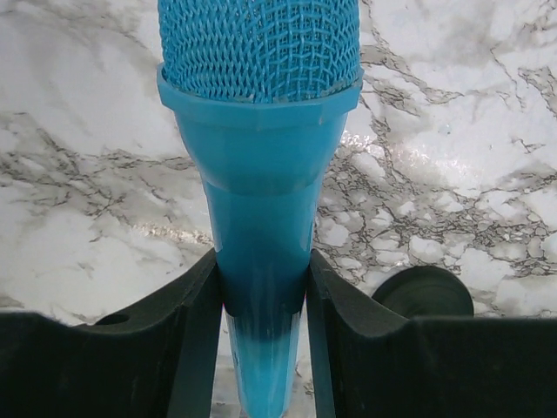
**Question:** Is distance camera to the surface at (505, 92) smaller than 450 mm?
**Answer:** yes

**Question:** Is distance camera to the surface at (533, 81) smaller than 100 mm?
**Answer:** no

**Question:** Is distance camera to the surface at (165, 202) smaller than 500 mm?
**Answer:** yes

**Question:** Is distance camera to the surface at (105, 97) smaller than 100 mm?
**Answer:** no

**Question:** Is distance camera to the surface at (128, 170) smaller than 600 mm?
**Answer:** yes

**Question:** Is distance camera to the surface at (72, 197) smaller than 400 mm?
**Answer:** yes

